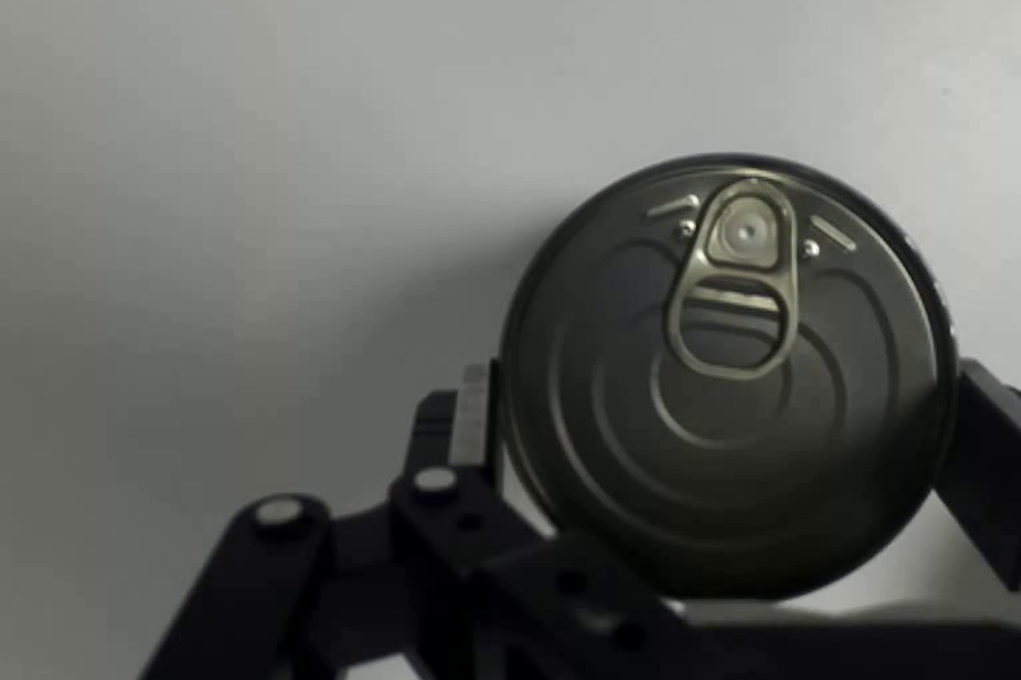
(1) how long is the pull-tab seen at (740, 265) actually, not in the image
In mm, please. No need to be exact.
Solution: 32mm
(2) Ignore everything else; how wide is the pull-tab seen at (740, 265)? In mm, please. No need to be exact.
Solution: 19mm
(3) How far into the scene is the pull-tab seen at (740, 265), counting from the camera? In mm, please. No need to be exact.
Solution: 147mm
